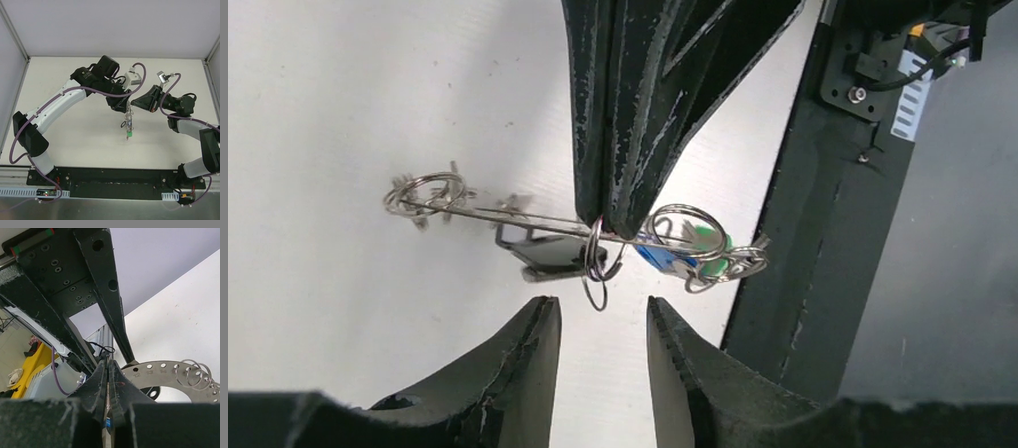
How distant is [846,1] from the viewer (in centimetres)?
41.8

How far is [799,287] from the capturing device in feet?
1.429

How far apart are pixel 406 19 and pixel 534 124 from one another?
0.350 ft

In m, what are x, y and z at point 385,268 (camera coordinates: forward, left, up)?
(0.336, 0.164, -0.031)

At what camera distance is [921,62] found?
45.3cm

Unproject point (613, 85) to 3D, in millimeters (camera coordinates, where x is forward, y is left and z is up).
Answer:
(100, 2, 27)

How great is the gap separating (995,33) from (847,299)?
0.283 m

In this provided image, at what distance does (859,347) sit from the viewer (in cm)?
46.1

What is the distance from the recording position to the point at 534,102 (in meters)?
0.357

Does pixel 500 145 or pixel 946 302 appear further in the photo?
pixel 946 302

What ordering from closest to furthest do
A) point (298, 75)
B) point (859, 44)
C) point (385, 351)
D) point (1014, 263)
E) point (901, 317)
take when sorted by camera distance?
point (298, 75) < point (385, 351) < point (859, 44) < point (901, 317) < point (1014, 263)

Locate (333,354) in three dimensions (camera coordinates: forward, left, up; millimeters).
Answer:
(330, 200, -90)

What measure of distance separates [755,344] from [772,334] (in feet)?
0.059

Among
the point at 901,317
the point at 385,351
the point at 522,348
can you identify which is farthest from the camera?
the point at 901,317

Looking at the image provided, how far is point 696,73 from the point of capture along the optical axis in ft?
0.400

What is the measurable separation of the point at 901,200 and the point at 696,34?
1.384 ft

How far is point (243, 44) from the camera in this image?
302 millimetres

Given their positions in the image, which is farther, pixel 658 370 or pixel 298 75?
pixel 298 75

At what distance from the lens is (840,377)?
457mm

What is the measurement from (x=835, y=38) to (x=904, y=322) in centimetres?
26.9

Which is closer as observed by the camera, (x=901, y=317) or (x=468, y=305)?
(x=468, y=305)

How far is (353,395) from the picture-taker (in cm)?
33.6

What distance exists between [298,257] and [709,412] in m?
0.340
